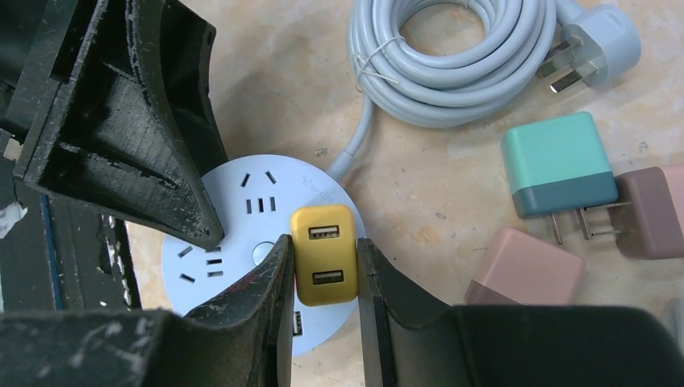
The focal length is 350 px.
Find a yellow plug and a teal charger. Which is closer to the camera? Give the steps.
Yellow plug: pixel (321, 223), depth ≈ 13.7 cm
Teal charger: pixel (559, 171), depth ≈ 16.4 cm
Comparison: 13.7 < 16.4
Closer: yellow plug
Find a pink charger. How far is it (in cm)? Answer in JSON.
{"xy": [528, 274], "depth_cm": 16.3}
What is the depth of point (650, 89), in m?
0.18
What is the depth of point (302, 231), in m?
0.14
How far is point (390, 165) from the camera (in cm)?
21.4
